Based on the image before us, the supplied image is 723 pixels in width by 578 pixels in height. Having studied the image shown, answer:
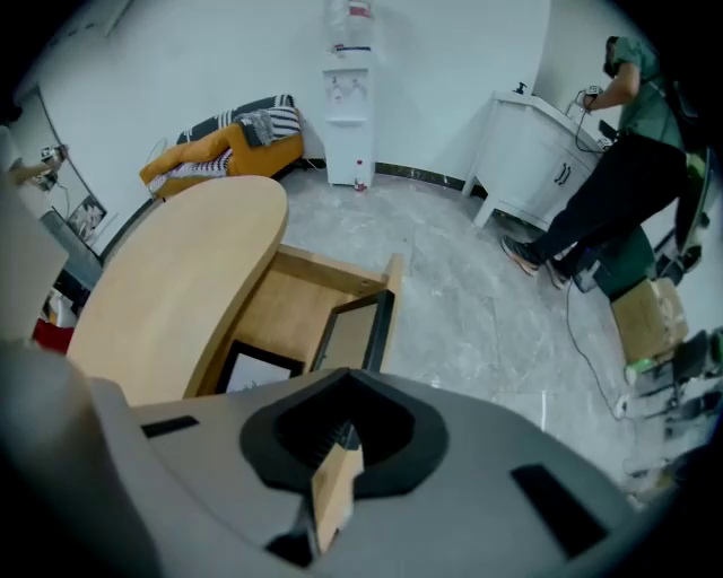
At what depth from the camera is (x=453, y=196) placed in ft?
3.595

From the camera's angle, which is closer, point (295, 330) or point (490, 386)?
point (295, 330)

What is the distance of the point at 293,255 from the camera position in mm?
236

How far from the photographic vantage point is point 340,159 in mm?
937

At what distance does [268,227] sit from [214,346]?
154 millimetres

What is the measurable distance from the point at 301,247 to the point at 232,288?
695 mm

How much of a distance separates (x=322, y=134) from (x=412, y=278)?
4.261ft

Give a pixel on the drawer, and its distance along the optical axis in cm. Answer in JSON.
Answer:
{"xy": [338, 272], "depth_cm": 24.0}

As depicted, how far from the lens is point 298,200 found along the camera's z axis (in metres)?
1.042

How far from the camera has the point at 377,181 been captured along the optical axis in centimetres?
117.2

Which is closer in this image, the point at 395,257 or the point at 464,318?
the point at 395,257

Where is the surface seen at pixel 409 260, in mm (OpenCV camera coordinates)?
(271, -131, 762)

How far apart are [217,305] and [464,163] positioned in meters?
1.590

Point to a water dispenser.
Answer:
(347,90)

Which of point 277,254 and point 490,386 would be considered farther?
point 490,386

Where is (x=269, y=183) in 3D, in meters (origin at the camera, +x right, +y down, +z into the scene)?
(-0.153, -0.198, 0.274)

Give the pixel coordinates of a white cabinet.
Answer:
(541, 159)

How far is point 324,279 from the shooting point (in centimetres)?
26.6

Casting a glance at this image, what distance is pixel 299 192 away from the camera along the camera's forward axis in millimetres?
1101

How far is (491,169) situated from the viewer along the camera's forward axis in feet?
2.397
